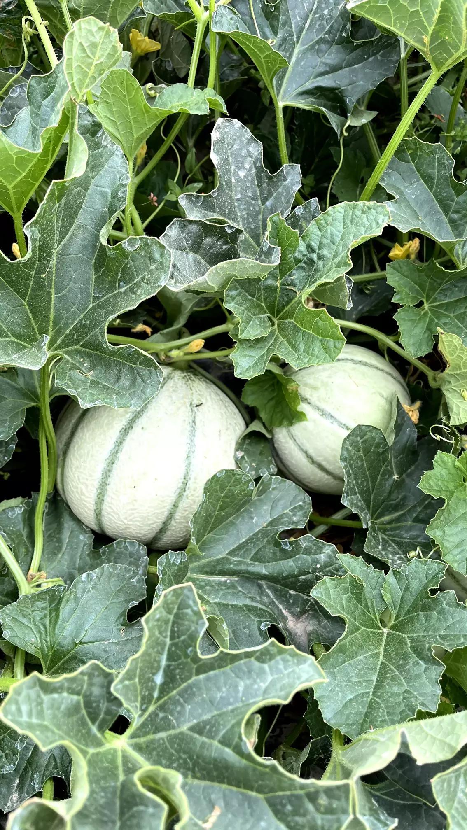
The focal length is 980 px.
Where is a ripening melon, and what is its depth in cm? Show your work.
Position in the image: (146, 460)
Edge pixels: (70, 506), (234, 405)
Span in pixels = √((234 − 70)² + (506 − 405)²) = 193 px
Real span ≈ 14.5 cm
Distance = focal length × real span ÷ span in pixels = 980 × 14.5 ÷ 193 = 73.6 cm
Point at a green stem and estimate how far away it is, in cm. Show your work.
Position in the image: (40, 499)
Edge pixels: (36, 572), (40, 412)
Span in pixels = √((40 − 36)² + (572 − 412)²) = 160 px
Real span ≈ 11.8 cm
Distance = focal length × real span ÷ span in pixels = 980 × 11.8 ÷ 160 = 72.3 cm
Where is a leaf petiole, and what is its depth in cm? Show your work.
Position in the image: (400, 135)
Edge pixels: (361, 200), (436, 71)
Span in pixels = √((436 − 361)² + (200 − 71)²) = 149 px
Real span ≈ 10.6 cm
Distance = focal length × real span ÷ span in pixels = 980 × 10.6 ÷ 149 = 69.7 cm
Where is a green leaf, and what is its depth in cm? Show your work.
Position in the image: (253, 563)
Edge pixels: (212, 478), (305, 651)
Span in pixels = √((305 − 212)² + (651 − 478)²) = 196 px
Real span ≈ 14.3 cm
Distance = focal length × real span ÷ span in pixels = 980 × 14.3 ÷ 196 = 71.5 cm
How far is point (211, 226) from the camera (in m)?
0.699
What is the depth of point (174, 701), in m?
0.559
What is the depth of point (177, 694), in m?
0.559
